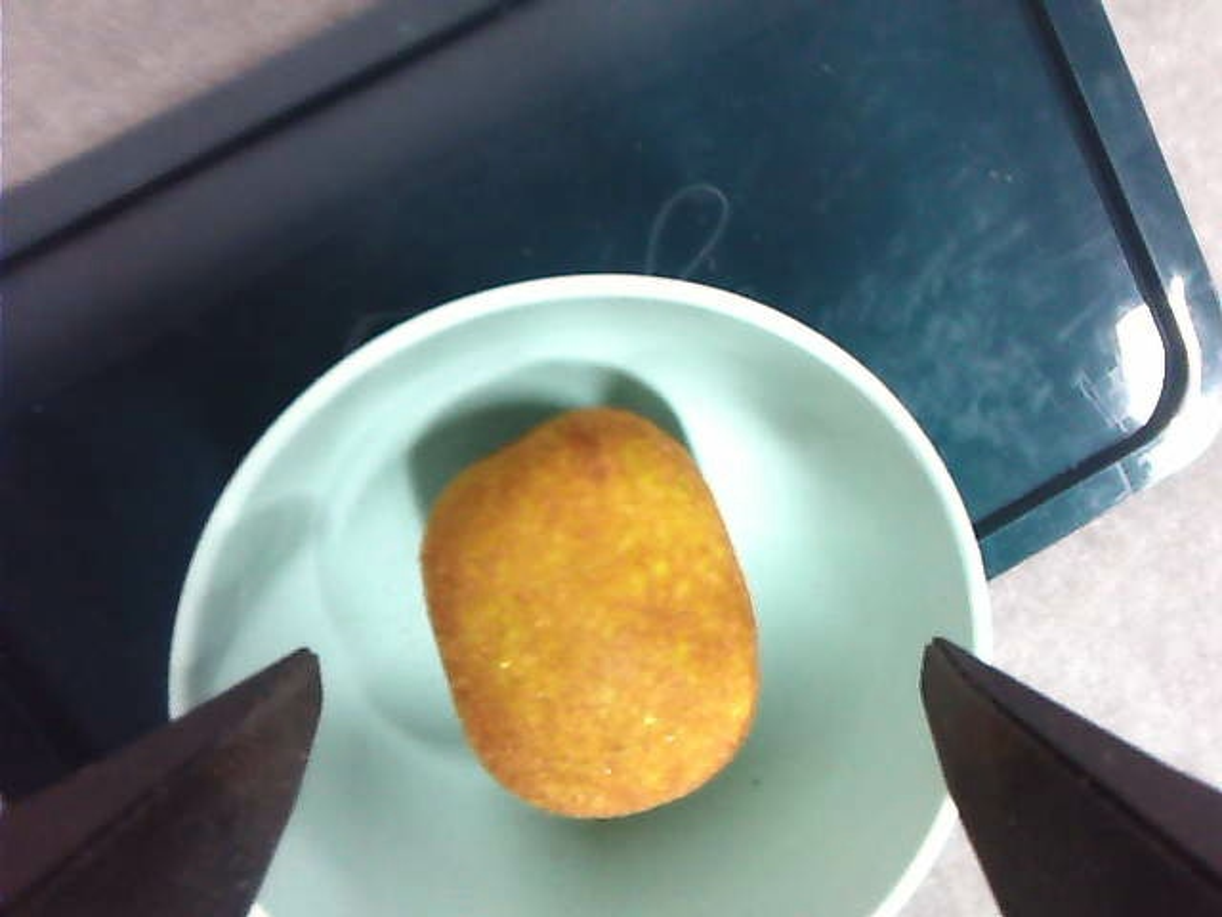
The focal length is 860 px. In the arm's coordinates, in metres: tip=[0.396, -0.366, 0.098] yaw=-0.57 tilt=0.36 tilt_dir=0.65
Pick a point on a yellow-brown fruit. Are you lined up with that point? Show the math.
Yellow-brown fruit: at (587, 612)
Going straight down, the gripper lands at: (616, 638)
Error right in the image ~ -0.005 m
Error up in the image ~ 0.005 m
Image right, in the arm's axes = (cos(yaw), sin(yaw)) = (cos(-0.57), sin(-0.57)) = (0.842, -0.540)
Image up, in the arm's axes = (-sin(yaw), cos(yaw)) = (0.540, 0.842)
Move = error right * image right + error up * image up = -0.005 * (0.842, -0.540) + 0.005 * (0.540, 0.842) = (-0.002, 0.007) m
Target = tip + move = (0.396, -0.366) + (-0.002, 0.007) = (0.394, -0.359) m
Distance to move = sqrt((-0.002)**2 + 0.007**2) = 0.007 m
Lined up (within 0.02 m)? 0.007 < 0.02, so yes
